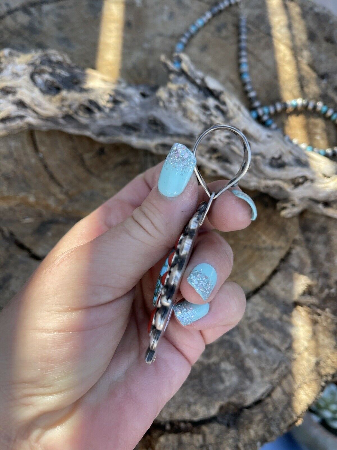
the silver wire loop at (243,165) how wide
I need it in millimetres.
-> 20mm
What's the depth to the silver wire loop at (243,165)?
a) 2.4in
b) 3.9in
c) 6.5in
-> c)
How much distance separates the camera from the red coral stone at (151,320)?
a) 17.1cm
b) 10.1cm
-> a)
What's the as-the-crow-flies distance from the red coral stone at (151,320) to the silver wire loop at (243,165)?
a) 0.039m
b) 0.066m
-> b)
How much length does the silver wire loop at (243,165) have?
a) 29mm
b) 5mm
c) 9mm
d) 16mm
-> a)
